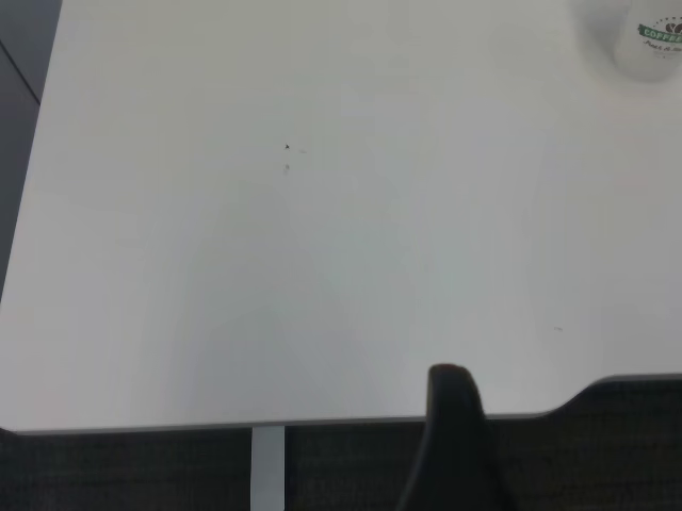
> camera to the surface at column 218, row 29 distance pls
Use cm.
I'd say 70.7 centimetres.
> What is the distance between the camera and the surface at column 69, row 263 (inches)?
23.8 inches from the camera.
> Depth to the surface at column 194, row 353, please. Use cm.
Its depth is about 56.4 centimetres.
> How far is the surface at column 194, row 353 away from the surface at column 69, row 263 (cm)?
~15.2 centimetres
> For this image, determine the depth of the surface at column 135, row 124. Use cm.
Somewhere near 66.4 centimetres.
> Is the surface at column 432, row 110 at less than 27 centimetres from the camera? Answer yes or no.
No
